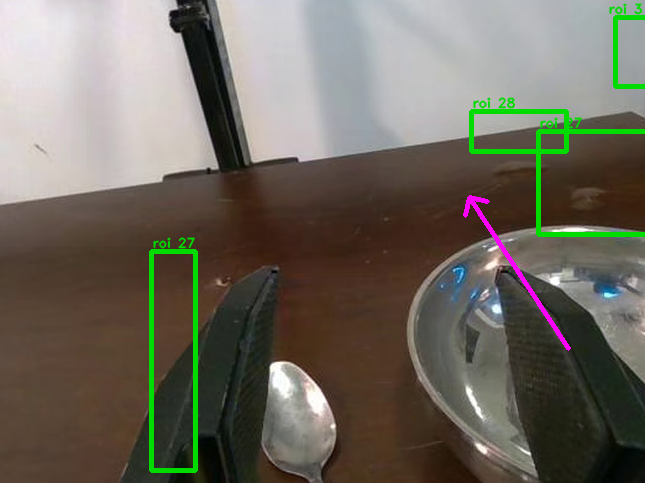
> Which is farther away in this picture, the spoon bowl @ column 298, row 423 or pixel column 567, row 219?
pixel column 567, row 219
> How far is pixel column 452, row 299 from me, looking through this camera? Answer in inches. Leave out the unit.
10.9
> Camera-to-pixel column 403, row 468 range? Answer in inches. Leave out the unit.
9.6
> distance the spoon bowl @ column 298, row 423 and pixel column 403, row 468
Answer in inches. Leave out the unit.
2.3
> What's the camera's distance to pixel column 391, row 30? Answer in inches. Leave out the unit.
34.1
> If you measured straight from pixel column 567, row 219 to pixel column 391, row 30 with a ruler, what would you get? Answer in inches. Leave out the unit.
22.9
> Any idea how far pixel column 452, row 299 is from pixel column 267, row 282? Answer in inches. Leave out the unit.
7.8
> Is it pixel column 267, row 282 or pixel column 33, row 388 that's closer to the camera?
pixel column 267, row 282
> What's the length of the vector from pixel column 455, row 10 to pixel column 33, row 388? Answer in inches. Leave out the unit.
32.6
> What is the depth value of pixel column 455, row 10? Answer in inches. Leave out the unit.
33.2
